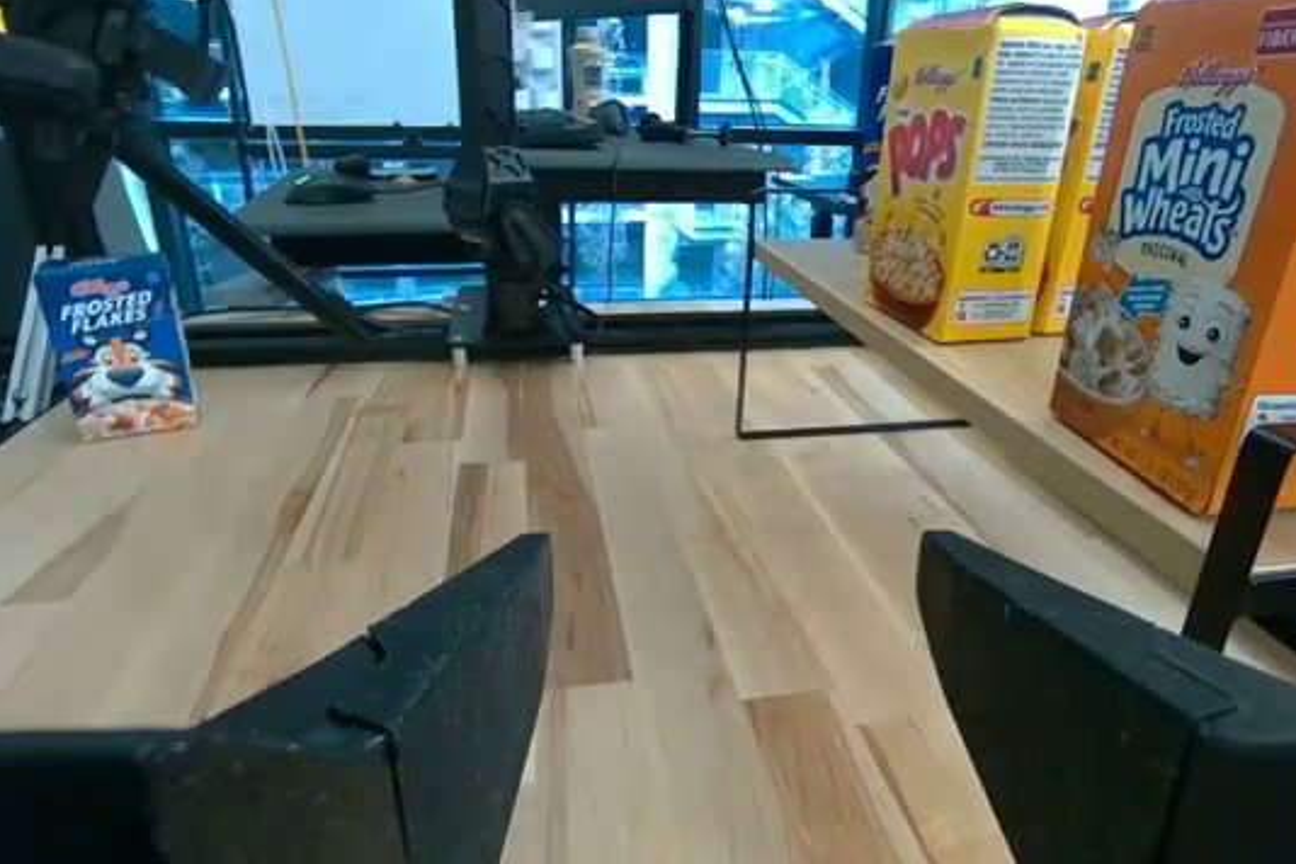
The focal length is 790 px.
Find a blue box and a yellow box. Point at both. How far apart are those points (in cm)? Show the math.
Blue box: at (108, 294), depth ≈ 52.9 cm
Yellow box: at (986, 64), depth ≈ 28.2 cm
Offset in the image plane ≈ 49.7 cm
Depth offset = 52.9 - 28.2 = 24.7 cm
Straight-line distance = √(offset in the image plane² + depth offset²) = √(49.7² + 24.7²) = 55.5 cm
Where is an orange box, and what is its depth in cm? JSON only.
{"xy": [1255, 273], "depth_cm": 17.9}
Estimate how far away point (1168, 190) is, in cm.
20.5
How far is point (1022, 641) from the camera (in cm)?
7.9
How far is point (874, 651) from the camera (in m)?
0.372
